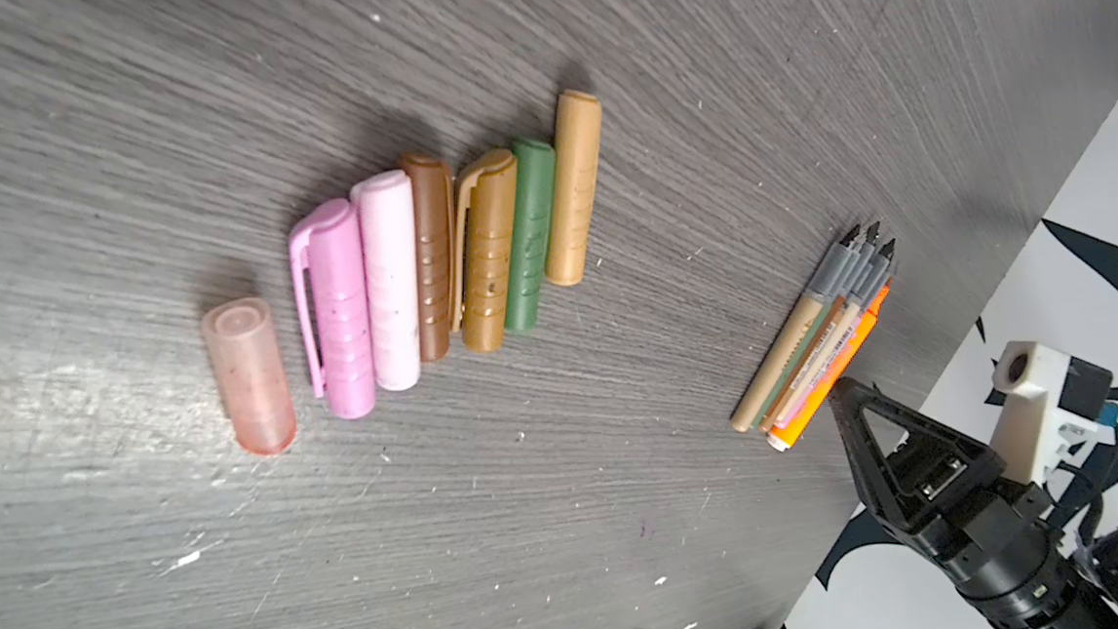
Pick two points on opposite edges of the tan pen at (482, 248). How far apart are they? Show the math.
True size ≈ 5.7 cm
Edge pixels: (476, 351), (488, 152)
Size in the image = √((488 - 476)² + (351 - 152)²) = 199 px
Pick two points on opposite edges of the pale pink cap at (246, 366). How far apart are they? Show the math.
True size ≈ 3.9 cm
Edge pixels: (231, 302), (269, 456)
Size in the image = √((269 - 231)² + (456 - 302)²) = 159 px
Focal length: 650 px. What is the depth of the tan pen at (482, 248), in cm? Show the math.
Distance = focal length · true size / size in the image = 650 · 5.7 / 199 = 18.6 cm
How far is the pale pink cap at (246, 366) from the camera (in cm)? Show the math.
Distance = focal length · true size / size in the image = 650 · 3.9 / 159 = 15.9 cm
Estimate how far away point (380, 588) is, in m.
0.246
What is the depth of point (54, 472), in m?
0.151
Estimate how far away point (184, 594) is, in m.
0.190
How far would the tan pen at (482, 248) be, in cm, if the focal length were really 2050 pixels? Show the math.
Distance = focal length · true size / size in the image = 2050 · 5.7 / 199 = 58.7 cm
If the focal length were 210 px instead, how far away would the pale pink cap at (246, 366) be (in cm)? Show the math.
Distance = focal length · true size / size in the image = 210 · 3.9 / 159 = 5.2 cm
